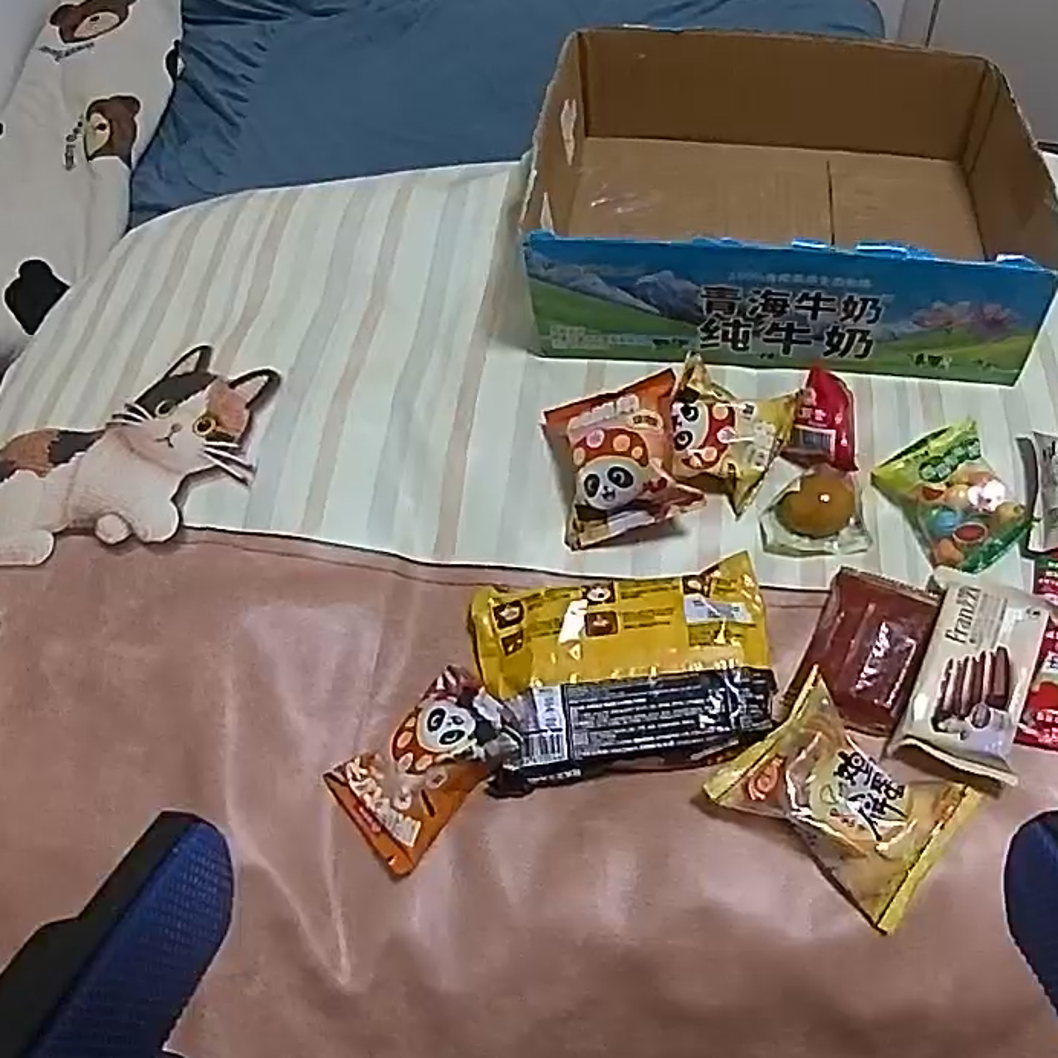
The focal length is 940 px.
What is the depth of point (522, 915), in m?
0.439
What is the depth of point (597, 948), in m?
0.432
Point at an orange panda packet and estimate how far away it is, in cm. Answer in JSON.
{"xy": [413, 759], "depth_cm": 46.3}
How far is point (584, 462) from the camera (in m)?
0.546
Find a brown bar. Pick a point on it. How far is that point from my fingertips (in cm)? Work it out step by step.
Where the fingertips would meet: pixel (616, 787), depth ≈ 13.1 cm
Brown bar: pixel (875, 649), depth ≈ 48.0 cm
Ahead = object depth - fingertip depth = 48.0 - 13.1 = 34.9 cm
Right of the fingertips ≈ 13.6 cm
Down from the fingertips ≈ 2.1 cm
Distance = √(ahead² + right² + down²) = √(34.9² + 13.6² + 2.1²) = 37.5 cm
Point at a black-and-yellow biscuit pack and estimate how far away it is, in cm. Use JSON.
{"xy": [623, 675], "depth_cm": 46.8}
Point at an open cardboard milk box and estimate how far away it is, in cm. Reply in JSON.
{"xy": [786, 265], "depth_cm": 50.4}
